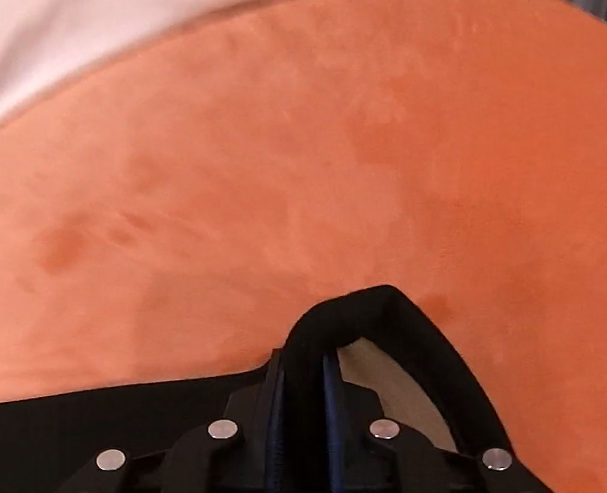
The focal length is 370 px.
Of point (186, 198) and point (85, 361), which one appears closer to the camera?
point (85, 361)

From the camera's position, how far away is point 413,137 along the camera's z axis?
0.24m

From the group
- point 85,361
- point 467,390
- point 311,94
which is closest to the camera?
point 467,390

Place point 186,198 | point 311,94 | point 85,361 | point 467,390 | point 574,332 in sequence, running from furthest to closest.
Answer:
point 311,94, point 186,198, point 85,361, point 574,332, point 467,390

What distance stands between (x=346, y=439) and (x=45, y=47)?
75.6 cm

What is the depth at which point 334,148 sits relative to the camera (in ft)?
0.79

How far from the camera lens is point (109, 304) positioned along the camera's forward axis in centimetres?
19.4

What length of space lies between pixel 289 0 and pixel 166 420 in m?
0.58

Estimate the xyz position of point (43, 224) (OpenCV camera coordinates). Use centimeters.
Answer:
(-22.2, -2.2, 25.3)

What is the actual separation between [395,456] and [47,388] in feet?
0.66

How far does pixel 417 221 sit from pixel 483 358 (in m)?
0.08

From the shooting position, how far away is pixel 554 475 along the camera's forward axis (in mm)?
106

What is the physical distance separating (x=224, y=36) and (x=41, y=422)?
464mm

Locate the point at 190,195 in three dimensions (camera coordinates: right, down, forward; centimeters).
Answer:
(-7.6, -3.5, 23.6)

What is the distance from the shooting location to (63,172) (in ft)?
0.97

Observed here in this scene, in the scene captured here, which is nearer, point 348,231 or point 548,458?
point 548,458

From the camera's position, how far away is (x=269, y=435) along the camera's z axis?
0.08m

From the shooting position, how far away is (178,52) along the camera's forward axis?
1.370 ft

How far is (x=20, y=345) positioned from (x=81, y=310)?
60 mm

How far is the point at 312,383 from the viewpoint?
0.11 metres

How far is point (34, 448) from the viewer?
0.13 metres

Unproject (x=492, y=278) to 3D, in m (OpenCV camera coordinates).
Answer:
(0.096, 0.015, 0.167)

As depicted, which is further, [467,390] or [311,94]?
[311,94]
